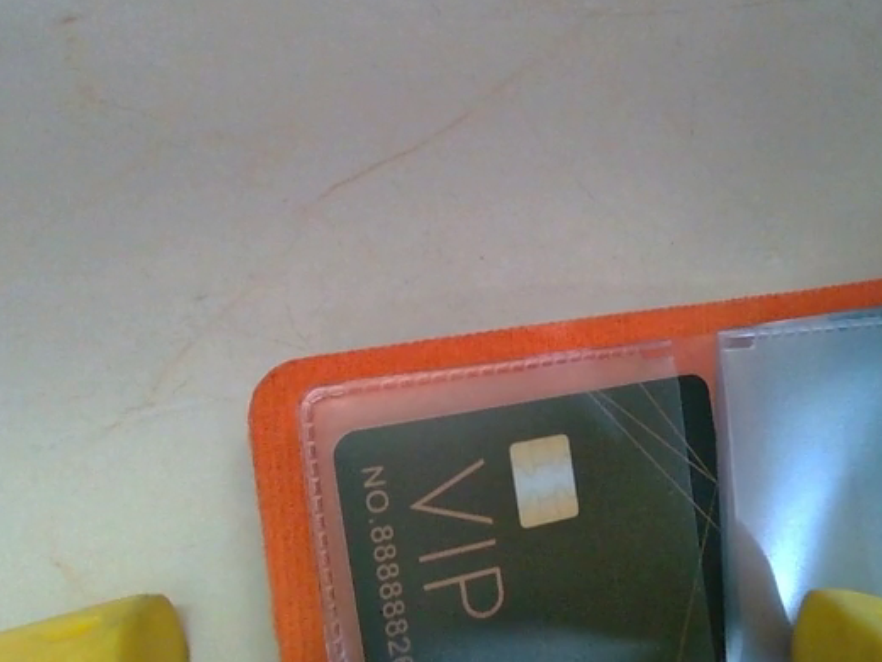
In the gripper's frame of reference, is the black VIP card at [523, 549] up or down from the jaws' axis, and how much in inches?
Up 0.6 inches.
What's the distance from my viewpoint to the black VIP card at [523, 549]?
(A) 3.4 inches (B) 7.9 inches (C) 5.2 inches
(A)
Quick one: lateral offset from the jaws to the black VIP card at [523, 549] in inches?
Right 0.2 inches.
